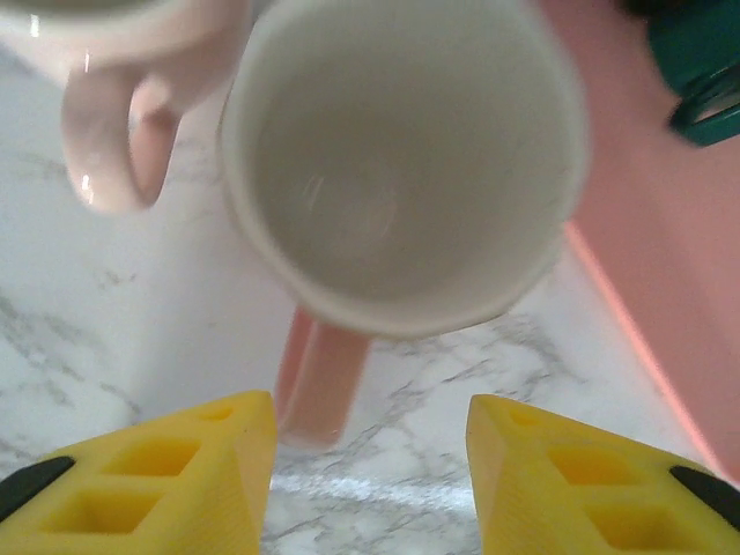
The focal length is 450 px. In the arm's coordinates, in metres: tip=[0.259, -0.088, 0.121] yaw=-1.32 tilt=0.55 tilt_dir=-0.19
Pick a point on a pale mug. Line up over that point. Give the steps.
Pale mug: pixel (359, 195)
Where the gripper would land: (311, 334)
Gap right in the picture ≈ 0.016 m
Gap up in the picture ≈ 0.060 m
Picture right, in the arm's axes = (cos(yaw), sin(yaw)) = (cos(-1.32), sin(-1.32)) = (0.248, -0.969)
Picture up, in the arm's axes = (-sin(yaw), cos(yaw)) = (0.969, 0.248)
Move = gap right × picture right + gap up × picture up = 0.016 × (0.248, -0.969) + 0.060 × (0.969, 0.248) = (0.062, -0.001) m
Goal = tip + move = (0.259, -0.088) + (0.062, -0.001) = (0.321, -0.089) m
Length of the move = √(0.062² + (-0.001)²) = 0.062 m
Already lined up (within 0.02 m)? 0.062 ≥ 0.02, so no
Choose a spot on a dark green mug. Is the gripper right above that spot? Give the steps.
Dark green mug: pixel (695, 37)
Where the gripper would land: (311, 334)
Gap right in the picture ≈ 0.179 m
Gap up in the picture ≈ 0.141 m
Picture right, in the arm's axes = (cos(yaw), sin(yaw)) = (cos(-1.32), sin(-1.32)) = (0.248, -0.969)
Picture up, in the arm's axes = (-sin(yaw), cos(yaw)) = (0.969, 0.248)
Move = gap right × picture right + gap up × picture up = 0.179 × (0.248, -0.969) + 0.141 × (0.969, 0.248) = (0.181, -0.138) m
Goal = tip + move = (0.259, -0.088) + (0.181, -0.138) = (0.440, -0.226) m
Length of the move = √(0.181² + (-0.138)²) = 0.228 m
Lined up (within 0.02 m)? 0.228 ≥ 0.02, so no
